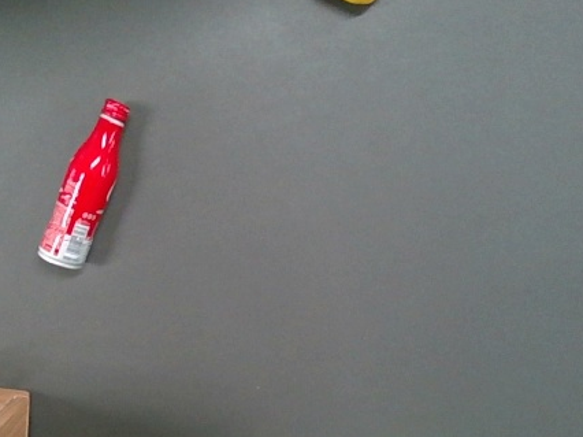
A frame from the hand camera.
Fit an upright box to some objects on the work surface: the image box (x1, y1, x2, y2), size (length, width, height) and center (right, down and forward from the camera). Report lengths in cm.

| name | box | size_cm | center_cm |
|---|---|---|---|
| red bottle | [38, 99, 129, 269] | [18.5, 5.1, 4.1] | [-22.1, -3.8, 57.1] |

